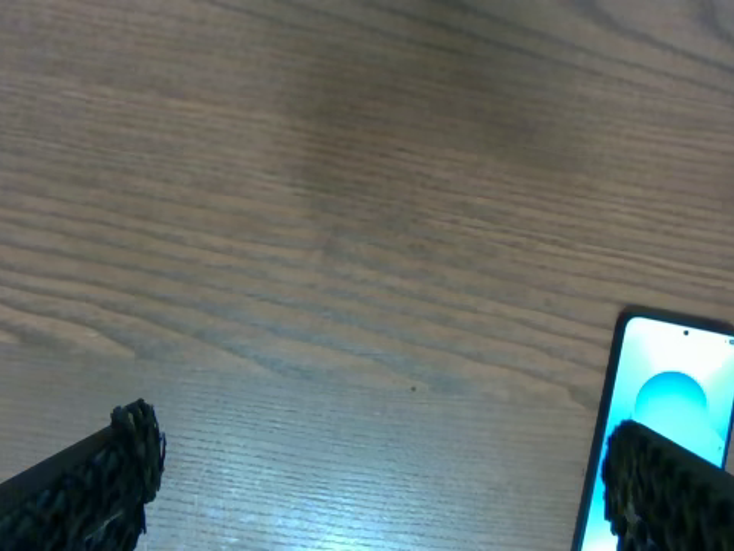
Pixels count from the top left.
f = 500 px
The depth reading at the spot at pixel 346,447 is 27.3 cm.
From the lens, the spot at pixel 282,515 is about 27.1 cm away.
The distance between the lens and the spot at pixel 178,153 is 27.1 cm.
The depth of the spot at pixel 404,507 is 27.4 cm.
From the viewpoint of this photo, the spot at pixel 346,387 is 27.3 cm away.
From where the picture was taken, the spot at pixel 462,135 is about 27.9 cm away.
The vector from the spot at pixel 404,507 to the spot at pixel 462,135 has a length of 21.0 cm.
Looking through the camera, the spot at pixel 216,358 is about 27.0 cm away.
